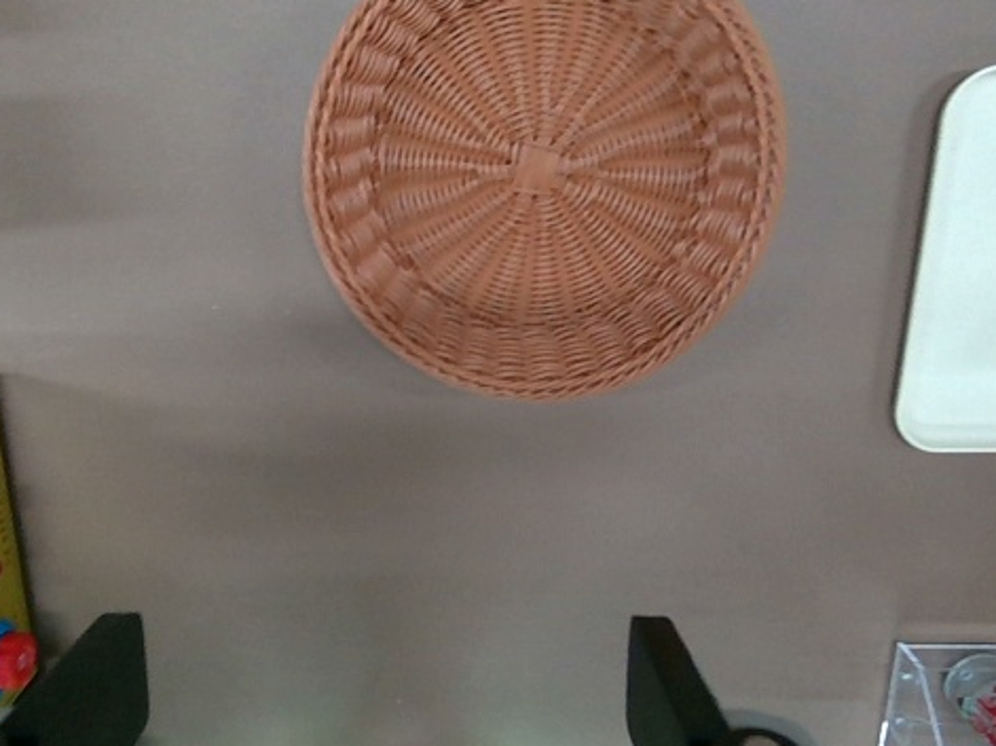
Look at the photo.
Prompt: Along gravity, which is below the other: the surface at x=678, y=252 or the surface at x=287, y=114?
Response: It's the surface at x=287, y=114.

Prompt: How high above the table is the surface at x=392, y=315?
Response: Its height is 4.1 cm.

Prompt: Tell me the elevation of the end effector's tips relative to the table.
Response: I'd estimate 42.9 cm.

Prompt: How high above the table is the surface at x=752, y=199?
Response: Its height is 5.2 cm.

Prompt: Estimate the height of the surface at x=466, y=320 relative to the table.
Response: Its height is 1.9 cm.

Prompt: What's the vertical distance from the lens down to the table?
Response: The camera is at 57.1 cm.

